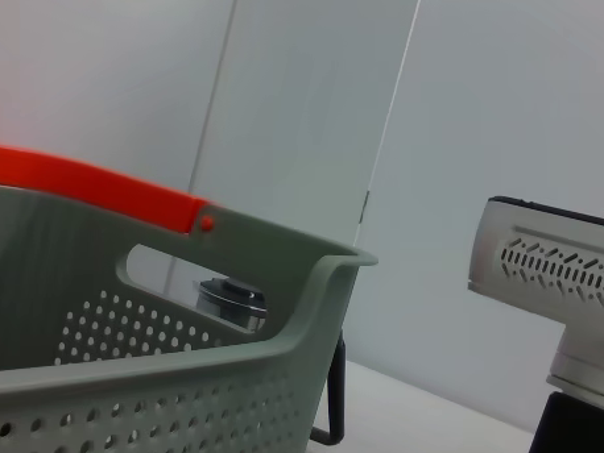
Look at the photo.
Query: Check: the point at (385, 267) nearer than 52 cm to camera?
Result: no
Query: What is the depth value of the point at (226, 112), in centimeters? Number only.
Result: 70.0
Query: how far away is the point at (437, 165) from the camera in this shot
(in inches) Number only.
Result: 38.5
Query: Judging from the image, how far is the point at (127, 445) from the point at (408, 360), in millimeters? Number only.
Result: 752
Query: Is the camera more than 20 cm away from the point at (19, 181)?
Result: yes
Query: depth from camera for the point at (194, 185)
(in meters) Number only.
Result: 0.684
